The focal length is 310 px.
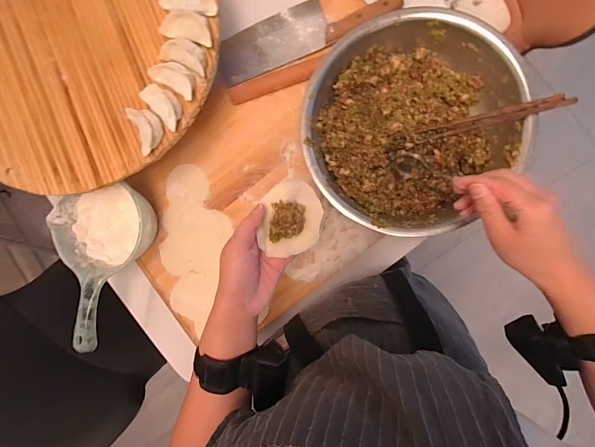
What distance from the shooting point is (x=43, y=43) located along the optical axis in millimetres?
440

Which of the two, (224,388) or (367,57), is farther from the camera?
(367,57)

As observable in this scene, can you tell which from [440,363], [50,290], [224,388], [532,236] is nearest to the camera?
[440,363]

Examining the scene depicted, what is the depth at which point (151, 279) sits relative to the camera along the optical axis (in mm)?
554

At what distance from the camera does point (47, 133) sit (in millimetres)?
444

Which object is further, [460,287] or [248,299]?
[460,287]

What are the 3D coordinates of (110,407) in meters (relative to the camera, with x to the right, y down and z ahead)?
(-0.351, 0.344, 0.581)

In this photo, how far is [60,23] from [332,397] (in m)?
0.582

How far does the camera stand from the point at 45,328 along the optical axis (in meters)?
0.670

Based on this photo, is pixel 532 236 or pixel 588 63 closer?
pixel 532 236

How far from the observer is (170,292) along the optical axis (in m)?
0.555

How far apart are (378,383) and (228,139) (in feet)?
1.435

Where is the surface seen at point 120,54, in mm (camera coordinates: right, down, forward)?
(-241, -230, 423)

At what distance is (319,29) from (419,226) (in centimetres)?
34.9

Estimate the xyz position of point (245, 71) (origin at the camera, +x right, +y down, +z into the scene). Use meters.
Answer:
(-0.088, -0.253, 0.518)

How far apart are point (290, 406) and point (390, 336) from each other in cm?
16.5

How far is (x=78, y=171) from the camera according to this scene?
43.8 centimetres

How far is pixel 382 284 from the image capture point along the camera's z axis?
0.442 metres

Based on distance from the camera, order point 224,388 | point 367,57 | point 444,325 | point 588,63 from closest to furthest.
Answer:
1. point 224,388
2. point 444,325
3. point 367,57
4. point 588,63

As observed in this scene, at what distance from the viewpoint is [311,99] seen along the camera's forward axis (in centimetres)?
43.4

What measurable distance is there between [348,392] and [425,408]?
0.058 meters

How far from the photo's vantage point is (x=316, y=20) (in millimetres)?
498

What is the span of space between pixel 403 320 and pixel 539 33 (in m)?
0.521
